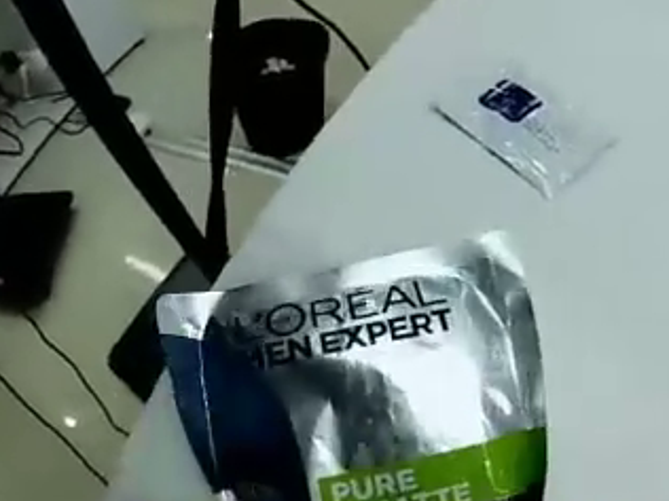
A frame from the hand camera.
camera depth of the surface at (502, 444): 10.9 cm
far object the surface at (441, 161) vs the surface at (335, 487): the surface at (441, 161)
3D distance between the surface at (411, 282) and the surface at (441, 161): 5.4 cm
